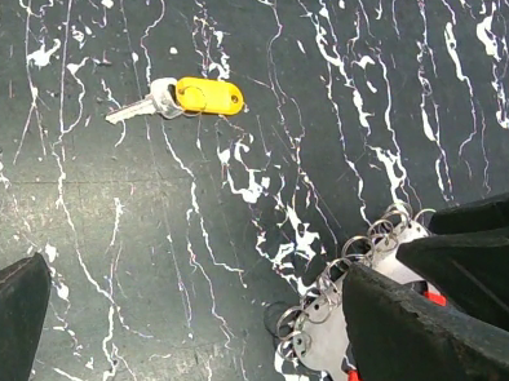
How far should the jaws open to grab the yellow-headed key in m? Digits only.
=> 0.021
